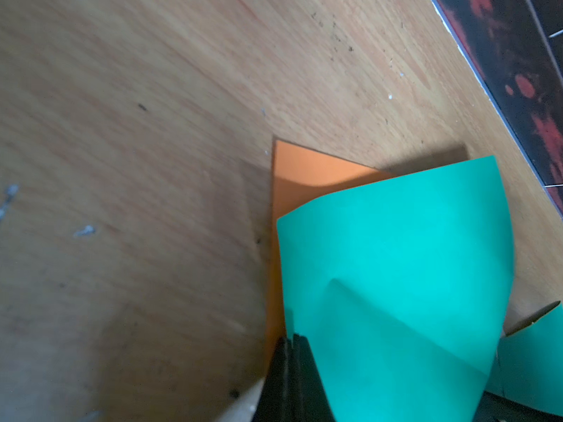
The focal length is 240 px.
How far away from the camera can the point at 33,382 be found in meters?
0.064

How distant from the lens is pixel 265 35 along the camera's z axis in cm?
11.1

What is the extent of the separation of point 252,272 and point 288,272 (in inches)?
0.64

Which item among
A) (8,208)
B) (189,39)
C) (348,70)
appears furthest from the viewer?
(348,70)

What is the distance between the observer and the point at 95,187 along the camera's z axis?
75 millimetres

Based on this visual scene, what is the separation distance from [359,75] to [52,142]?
14.6cm

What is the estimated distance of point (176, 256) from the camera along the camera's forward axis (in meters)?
0.084

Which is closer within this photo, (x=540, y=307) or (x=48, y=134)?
(x=48, y=134)

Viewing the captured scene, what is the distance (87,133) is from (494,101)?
0.372 metres

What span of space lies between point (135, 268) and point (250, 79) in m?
0.084

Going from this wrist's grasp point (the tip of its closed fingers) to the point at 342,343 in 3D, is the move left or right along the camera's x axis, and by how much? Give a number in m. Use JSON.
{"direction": "right", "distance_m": 0.026}

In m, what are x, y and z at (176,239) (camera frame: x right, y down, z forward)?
(-0.037, 0.010, 0.084)

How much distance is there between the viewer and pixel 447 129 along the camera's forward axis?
18.7cm

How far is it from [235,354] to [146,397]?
30 millimetres

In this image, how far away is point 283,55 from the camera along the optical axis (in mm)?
115

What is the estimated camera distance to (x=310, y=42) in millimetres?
125

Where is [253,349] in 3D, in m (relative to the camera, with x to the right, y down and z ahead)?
(-0.011, 0.051, 0.094)

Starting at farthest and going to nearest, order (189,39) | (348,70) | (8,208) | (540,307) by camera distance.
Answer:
(540,307), (348,70), (189,39), (8,208)

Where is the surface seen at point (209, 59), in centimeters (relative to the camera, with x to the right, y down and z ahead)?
(-2.9, -5.7, 9.7)

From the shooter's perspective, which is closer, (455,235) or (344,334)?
(344,334)

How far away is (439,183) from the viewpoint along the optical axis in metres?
0.161

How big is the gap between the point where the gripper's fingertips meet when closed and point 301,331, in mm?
10

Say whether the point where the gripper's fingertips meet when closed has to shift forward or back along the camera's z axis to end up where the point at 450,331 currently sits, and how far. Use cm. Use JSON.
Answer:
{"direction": "forward", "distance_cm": 4.7}

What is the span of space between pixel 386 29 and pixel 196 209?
0.171 m

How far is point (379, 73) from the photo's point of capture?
151mm

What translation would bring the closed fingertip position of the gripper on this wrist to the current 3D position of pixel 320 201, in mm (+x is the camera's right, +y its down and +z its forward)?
(16, -56, 20)

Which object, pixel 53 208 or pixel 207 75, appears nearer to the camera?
pixel 53 208
